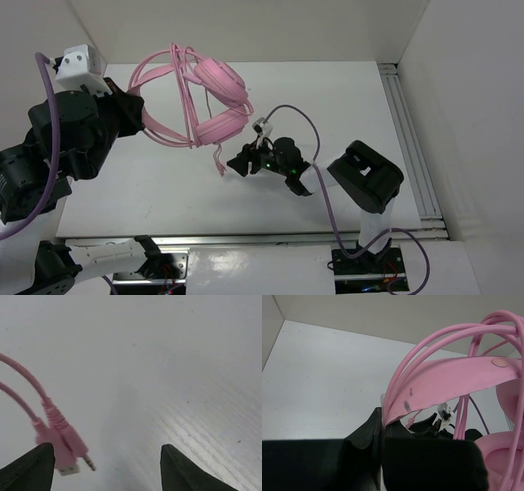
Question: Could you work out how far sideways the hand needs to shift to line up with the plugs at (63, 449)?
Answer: Left: 1.1 inches.

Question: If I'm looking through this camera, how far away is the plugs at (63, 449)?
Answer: 7.3 inches.

